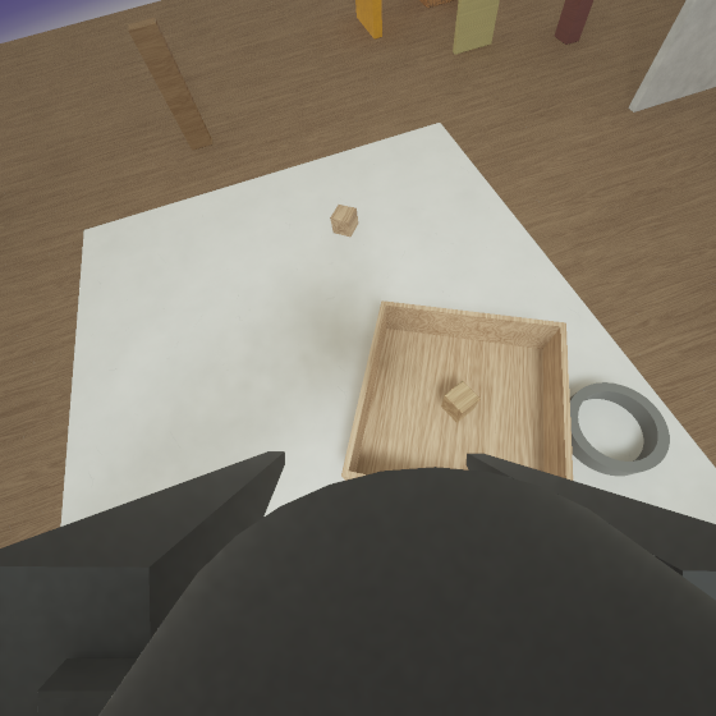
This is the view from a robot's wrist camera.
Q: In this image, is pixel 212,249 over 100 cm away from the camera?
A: no
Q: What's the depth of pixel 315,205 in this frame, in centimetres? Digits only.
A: 60.9
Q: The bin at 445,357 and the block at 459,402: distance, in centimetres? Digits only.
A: 8.5
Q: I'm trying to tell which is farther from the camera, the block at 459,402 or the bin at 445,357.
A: bin
